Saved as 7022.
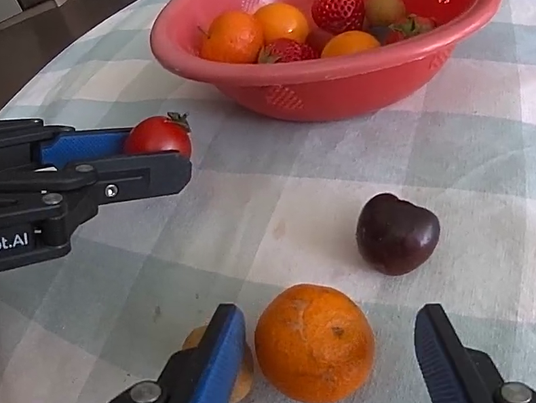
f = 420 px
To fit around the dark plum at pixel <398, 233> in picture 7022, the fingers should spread 1.1 inches.
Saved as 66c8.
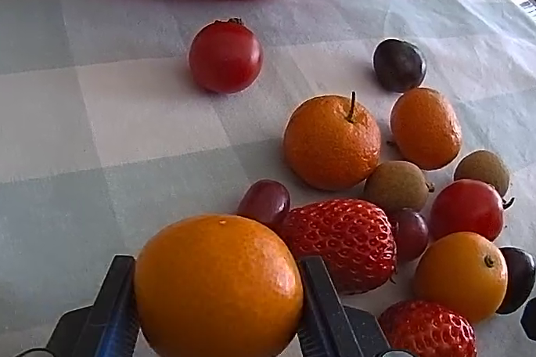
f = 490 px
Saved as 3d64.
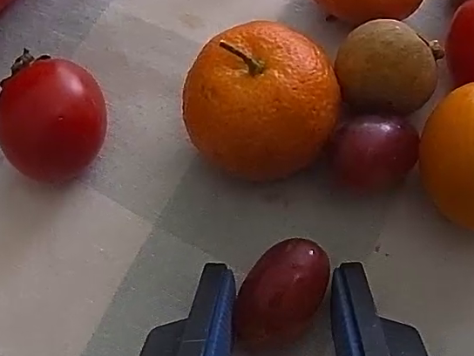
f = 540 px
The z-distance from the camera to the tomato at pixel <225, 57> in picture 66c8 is 7.9 inches.
